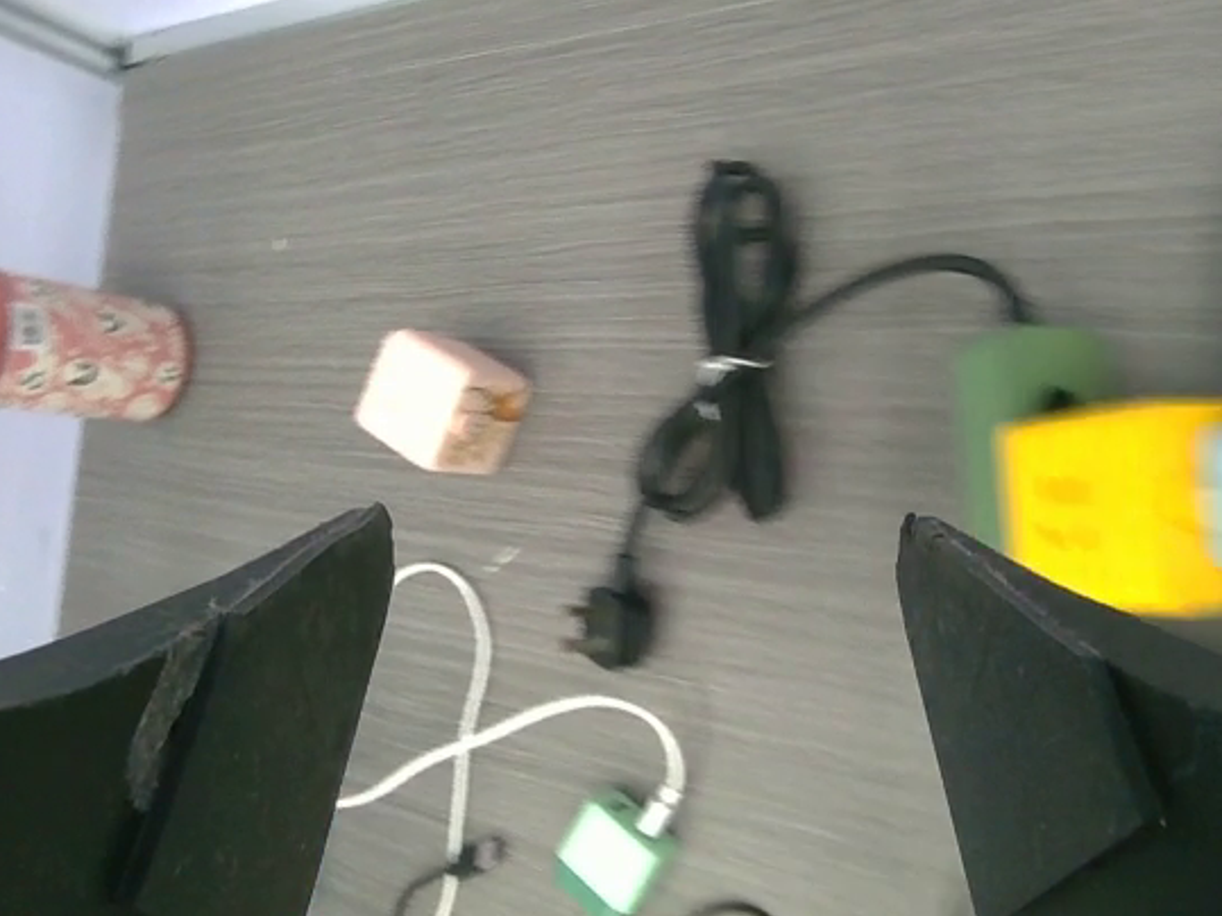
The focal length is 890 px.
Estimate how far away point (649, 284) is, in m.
0.442
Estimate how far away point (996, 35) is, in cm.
37.0
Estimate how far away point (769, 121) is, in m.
0.418
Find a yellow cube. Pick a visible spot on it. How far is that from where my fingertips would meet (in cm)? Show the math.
Where the fingertips would meet: at (637, 528), depth ≈ 14.9 cm
Yellow cube: at (1107, 495), depth ≈ 25.9 cm
Ahead = object depth - fingertip depth = 25.9 - 14.9 = 11.0 cm
Right of the fingertips ≈ 13.6 cm
Down from the fingertips ≈ 0.4 cm
Distance = √(ahead² + right² + down²) = √(11.0² + 13.6² + 0.4²) = 17.5 cm
